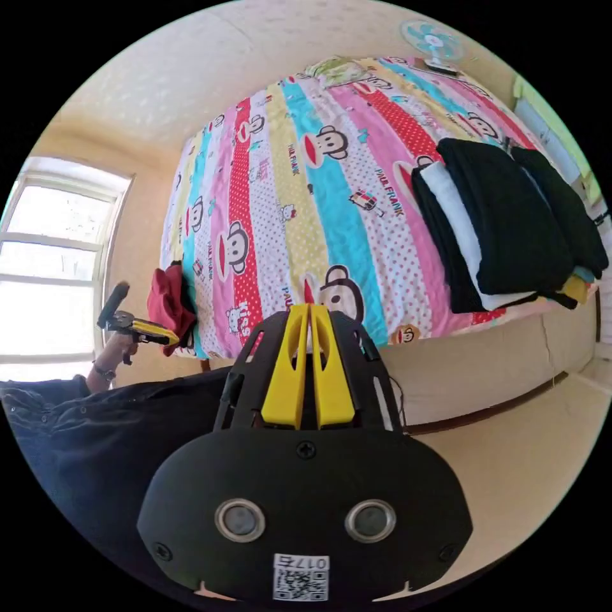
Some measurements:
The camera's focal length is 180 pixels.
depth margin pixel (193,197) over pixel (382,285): 12.8 inches
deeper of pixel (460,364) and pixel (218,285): Pixel (460,364)
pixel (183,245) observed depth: 28.4 inches
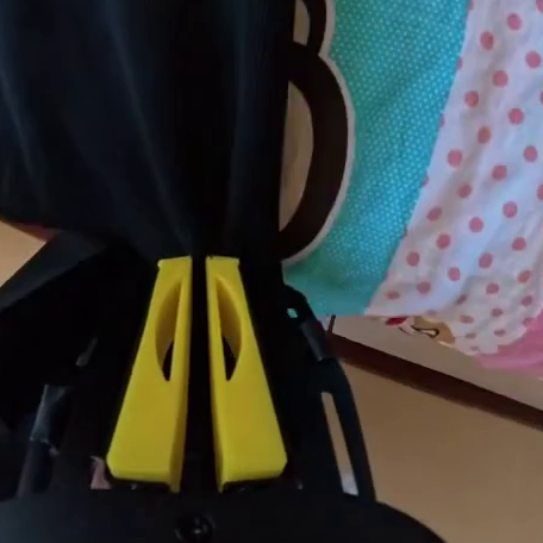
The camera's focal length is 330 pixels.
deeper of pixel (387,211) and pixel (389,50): Pixel (387,211)
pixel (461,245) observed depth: 6.8 inches
